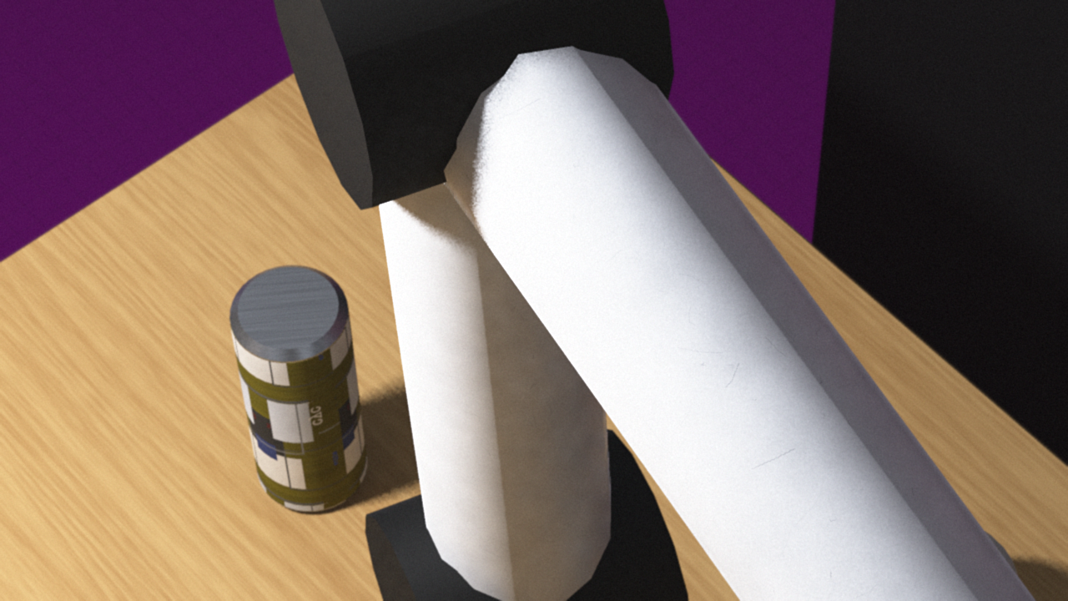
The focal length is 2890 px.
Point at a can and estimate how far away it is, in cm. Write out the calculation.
Pixel: (299, 386)
Edge pixels: (244, 397), (356, 379)
Span in the image = √((356 − 244)² + (397 − 379)²) = 113 px
True span ≈ 5.2 cm
Distance from the camera = focal length × true span ÷ span in the image = 2890 × 5.2 ÷ 113 = 133.0 cm
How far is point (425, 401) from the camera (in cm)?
103.3
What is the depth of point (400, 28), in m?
0.872
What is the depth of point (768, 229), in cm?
147.0
